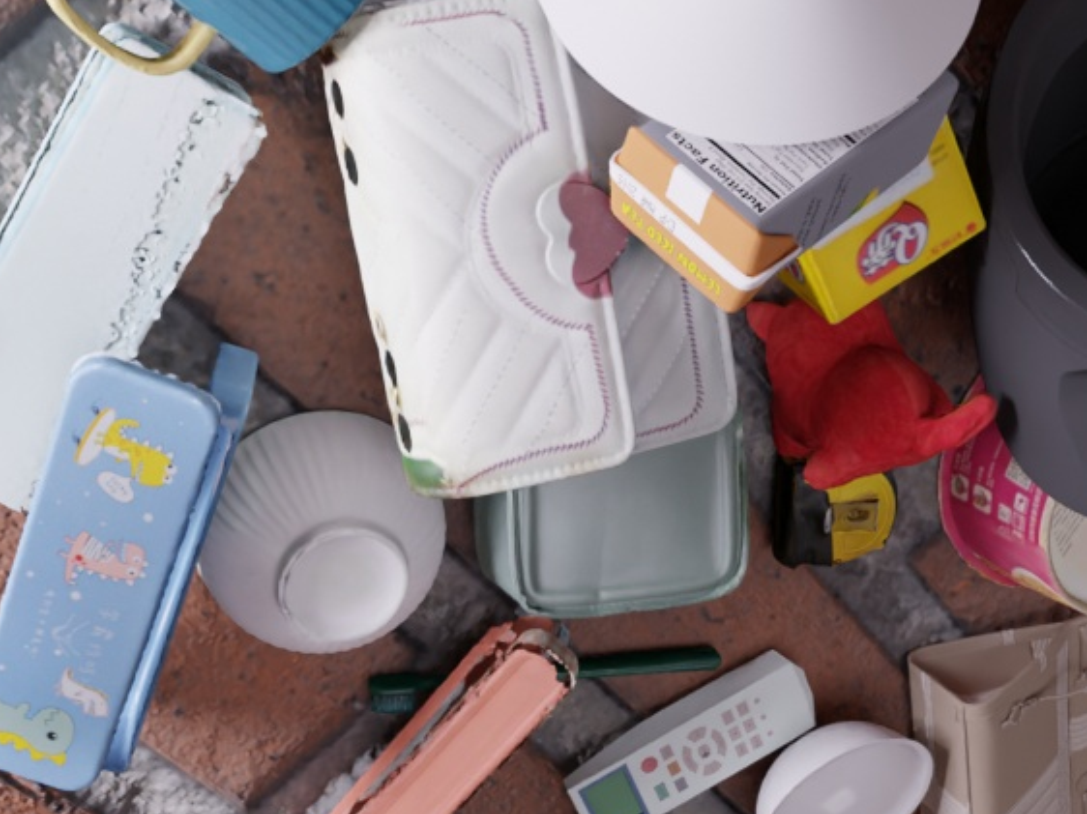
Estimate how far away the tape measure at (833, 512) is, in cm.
91.3
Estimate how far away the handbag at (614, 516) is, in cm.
84.2
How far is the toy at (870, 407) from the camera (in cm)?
83.4
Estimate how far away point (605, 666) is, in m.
0.905
